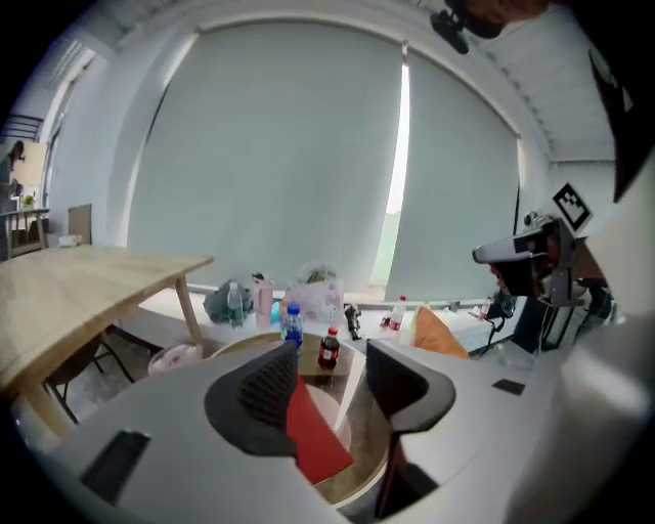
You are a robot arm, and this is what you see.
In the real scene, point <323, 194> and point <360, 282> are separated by 22.8in, point to point.
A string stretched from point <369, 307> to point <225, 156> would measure 51.1in.
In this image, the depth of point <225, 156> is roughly 25.3in.
